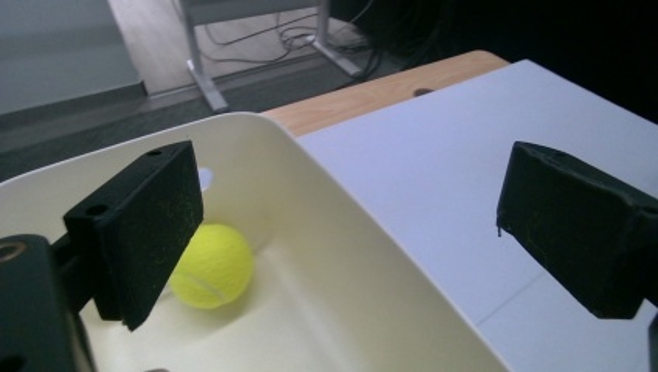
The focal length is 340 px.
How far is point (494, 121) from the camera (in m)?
0.51
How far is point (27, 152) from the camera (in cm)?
131.8
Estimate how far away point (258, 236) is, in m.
0.32
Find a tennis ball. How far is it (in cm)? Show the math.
Position in the image: (211, 275)
Opposite edges: (194, 306), (235, 231)
Size in the image = √((235 − 194)² + (306 − 231)²) = 85 px
True size ≈ 6.5 cm
Distance from the camera = focal length × true size / size in the image = 340 × 6.5 / 85 = 26.0 cm
